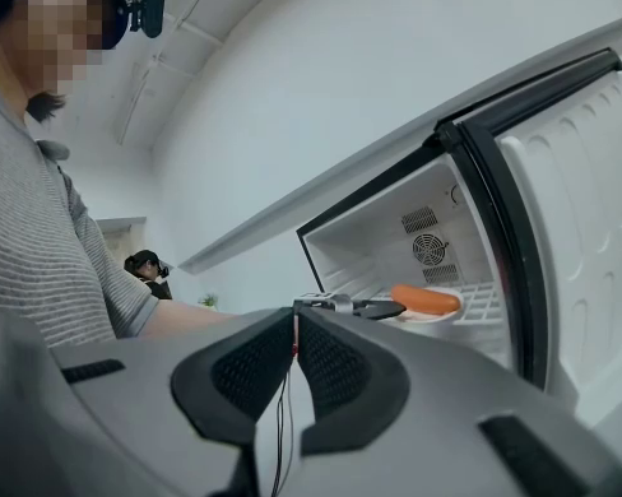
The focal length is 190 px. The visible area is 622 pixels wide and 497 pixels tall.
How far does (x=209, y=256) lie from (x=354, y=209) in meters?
1.60

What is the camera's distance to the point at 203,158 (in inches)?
50.85

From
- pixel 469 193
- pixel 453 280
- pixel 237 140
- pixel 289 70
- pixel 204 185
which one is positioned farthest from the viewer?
pixel 204 185

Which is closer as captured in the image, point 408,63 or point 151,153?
point 408,63

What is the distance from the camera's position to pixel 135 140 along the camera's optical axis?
1543 millimetres

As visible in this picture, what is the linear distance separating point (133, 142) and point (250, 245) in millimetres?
2130

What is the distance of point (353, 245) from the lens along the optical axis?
581mm

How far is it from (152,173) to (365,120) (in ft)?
8.01

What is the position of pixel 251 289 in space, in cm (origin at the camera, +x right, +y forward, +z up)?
(-43.9, 140.9, -31.9)

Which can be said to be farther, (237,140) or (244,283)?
(244,283)

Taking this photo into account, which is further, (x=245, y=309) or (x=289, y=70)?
(x=245, y=309)

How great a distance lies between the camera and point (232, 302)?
1.56 meters

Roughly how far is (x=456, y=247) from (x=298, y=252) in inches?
33.53

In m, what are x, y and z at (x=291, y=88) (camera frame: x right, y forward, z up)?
(-0.095, 0.859, 0.902)

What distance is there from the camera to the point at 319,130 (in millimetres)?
862

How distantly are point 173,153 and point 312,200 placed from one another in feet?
5.29

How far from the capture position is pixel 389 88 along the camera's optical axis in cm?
67.3

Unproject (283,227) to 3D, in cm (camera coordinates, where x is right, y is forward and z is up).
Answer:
(-16.6, 115.3, 12.6)

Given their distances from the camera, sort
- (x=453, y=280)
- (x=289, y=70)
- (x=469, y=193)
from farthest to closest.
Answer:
(x=289, y=70) > (x=453, y=280) > (x=469, y=193)

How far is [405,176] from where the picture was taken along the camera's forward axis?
0.23 metres

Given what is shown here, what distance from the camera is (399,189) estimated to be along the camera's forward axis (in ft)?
0.87

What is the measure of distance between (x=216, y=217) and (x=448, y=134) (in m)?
1.47

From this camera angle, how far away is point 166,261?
69.30 inches
